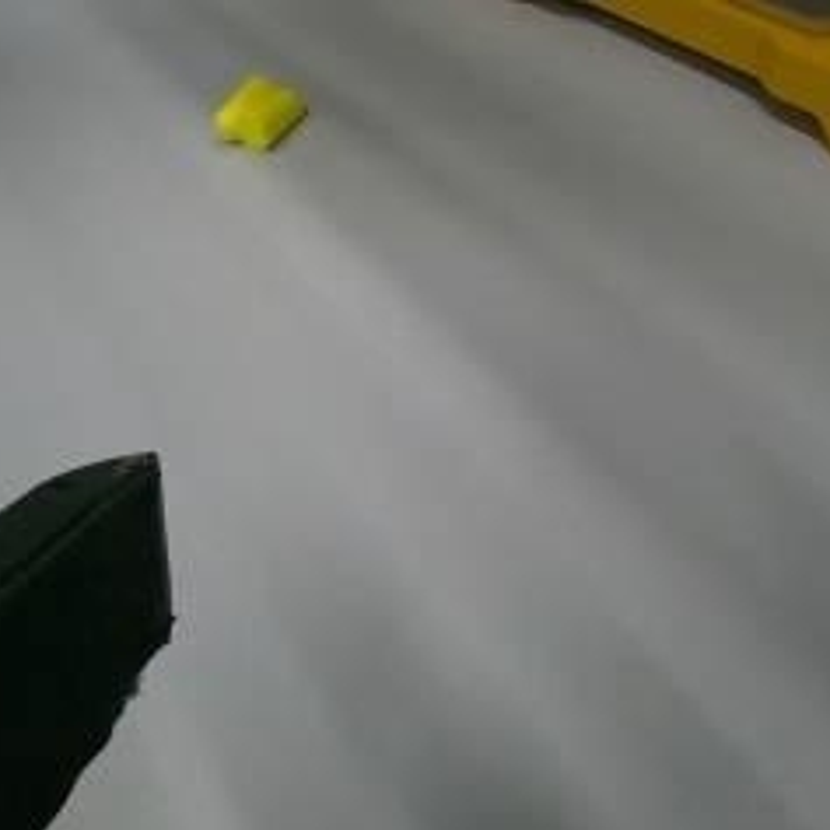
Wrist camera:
How much jaw opening does the small yellow foam earplug near (x=264, y=110) require?
~24 mm
Quick one: depth of the small yellow foam earplug near (x=264, y=110)?
~246 mm
